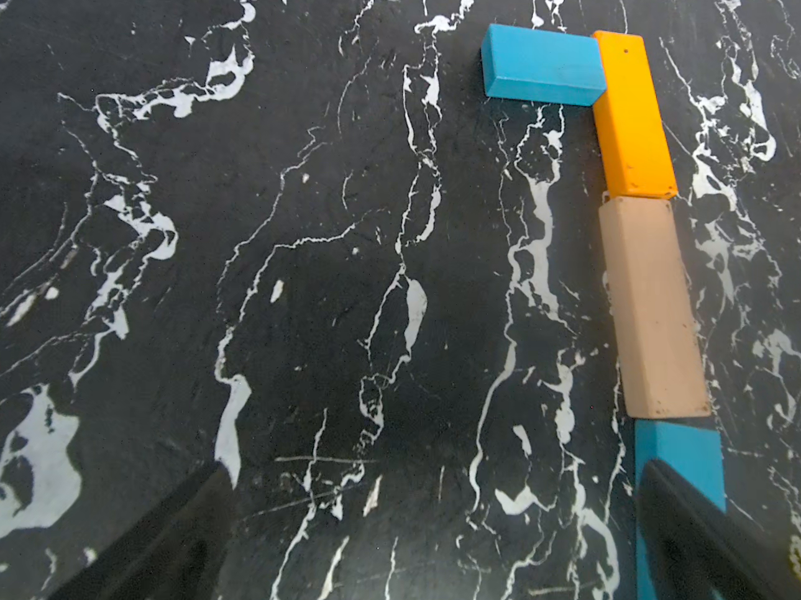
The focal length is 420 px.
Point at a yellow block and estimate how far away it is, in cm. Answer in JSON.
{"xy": [637, 161], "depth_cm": 20.0}
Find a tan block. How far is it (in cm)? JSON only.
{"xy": [645, 268], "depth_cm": 18.4}
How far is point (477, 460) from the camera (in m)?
0.16
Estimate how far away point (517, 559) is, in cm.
15.3
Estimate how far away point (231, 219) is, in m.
0.17
